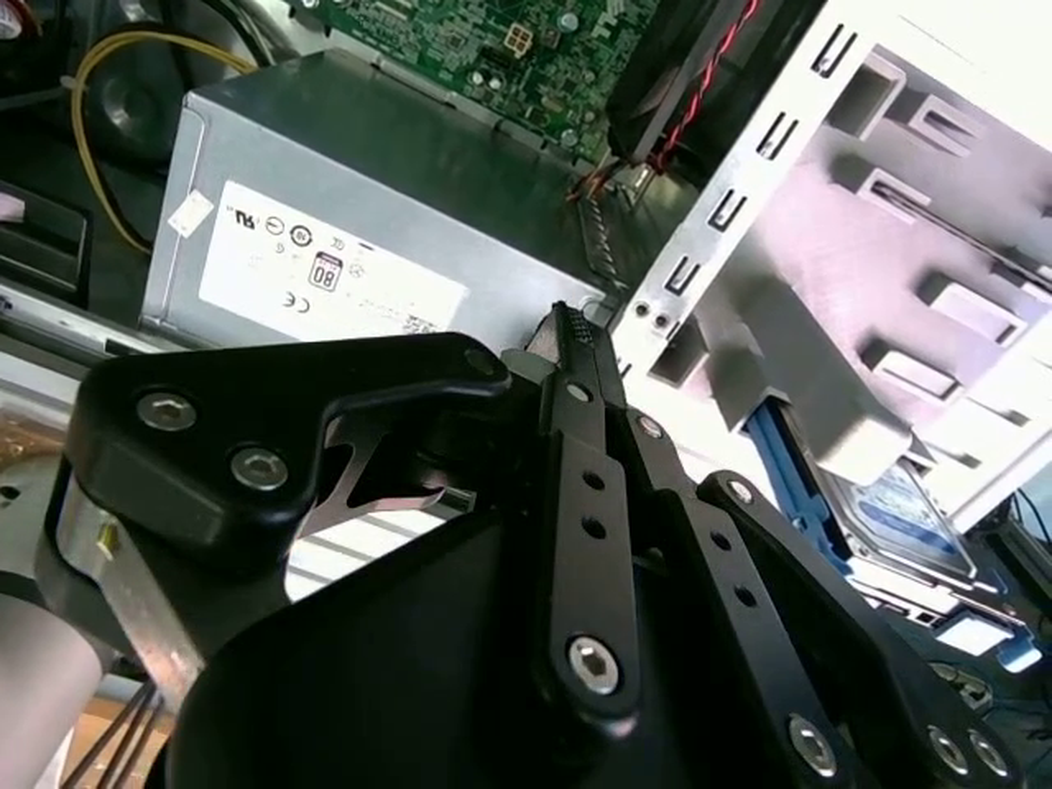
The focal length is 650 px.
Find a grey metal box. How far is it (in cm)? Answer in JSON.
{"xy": [337, 206], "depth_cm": 19.4}
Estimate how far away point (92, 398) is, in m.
0.07
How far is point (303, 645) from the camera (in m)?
0.06
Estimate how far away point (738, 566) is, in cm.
9.2
